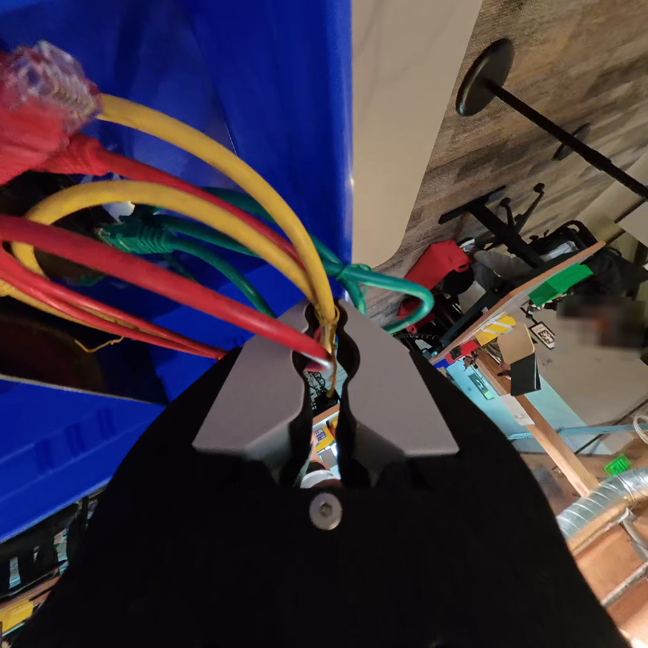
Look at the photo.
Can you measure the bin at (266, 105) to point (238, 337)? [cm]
approx 17 centimetres
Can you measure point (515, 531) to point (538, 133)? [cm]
approx 235 centimetres
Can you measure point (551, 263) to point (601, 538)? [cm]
approx 345 centimetres
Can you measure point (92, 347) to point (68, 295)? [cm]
approx 7 centimetres
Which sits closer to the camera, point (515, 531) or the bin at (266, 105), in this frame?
The closer one is point (515, 531).
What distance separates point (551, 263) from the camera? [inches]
Maybe 65 inches.
